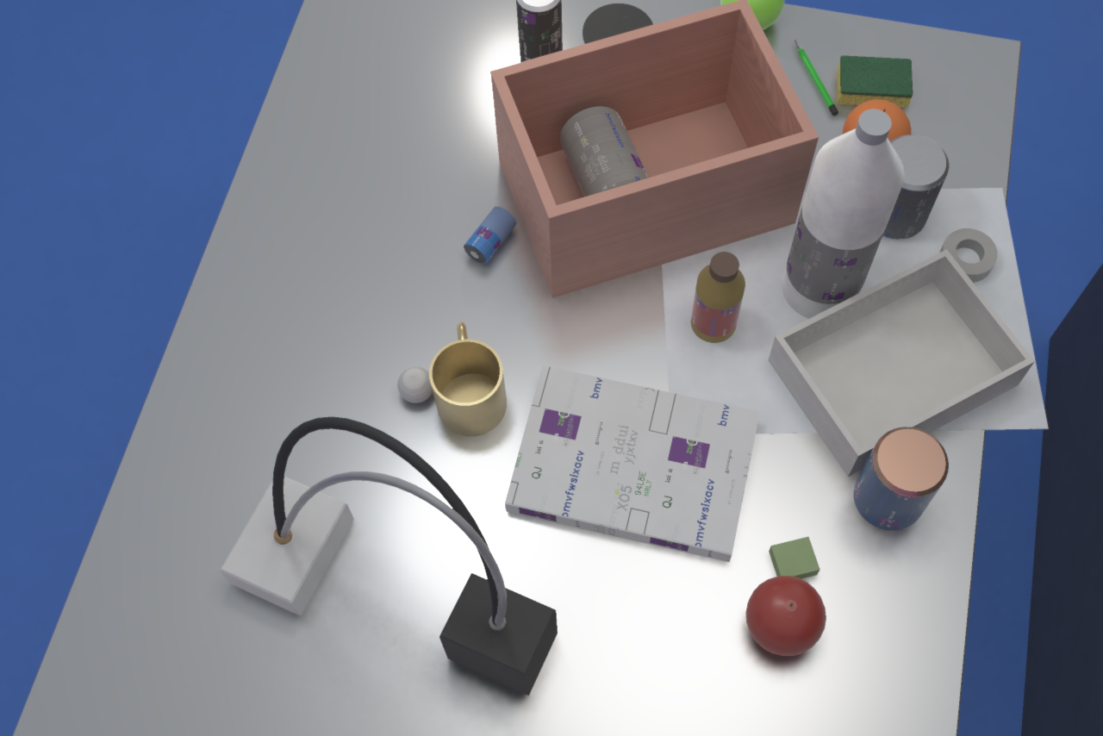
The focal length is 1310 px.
(1) Please report the distance between the lens and the bottle at x=843, y=216.
1. 0.3 metres
2. 1.3 metres
3. 0.1 metres
4. 0.6 metres
Solution: 2. 1.3 metres
(2) If I'm looking through this camera, how far away is the book at x=633, y=463?
1. 0.3 metres
2. 0.6 metres
3. 1.4 metres
4. 0.1 metres
Solution: 3. 1.4 metres
(3) Give the depth of the battery at x=489, y=234 relative to the camera.
1. 0.7 metres
2. 1.0 metres
3. 1.5 metres
Solution: 3. 1.5 metres
(4) What's the distance to the surface at x=593, y=461 from the camera position?
1. 1.4 metres
2. 2.8 metres
3. 0.7 metres
Solution: 1. 1.4 metres
(5) Estimate the extra distance from the camera to the surface at x=1015, y=247 compared with the surface at x=784, y=371.
1. 0.5 metres
2. 1.6 metres
3. 0.9 metres
Solution: 3. 0.9 metres
